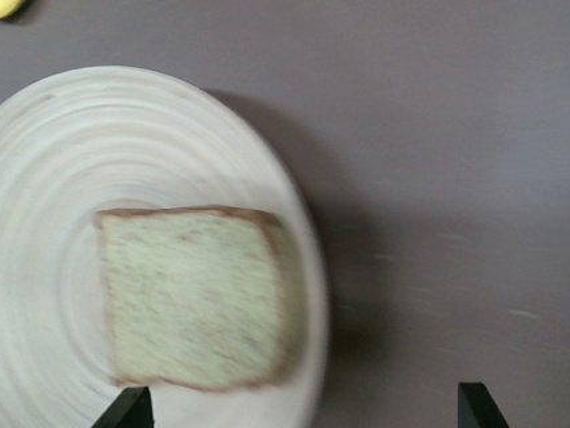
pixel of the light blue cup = Not found.
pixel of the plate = 16,230
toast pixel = 194,300
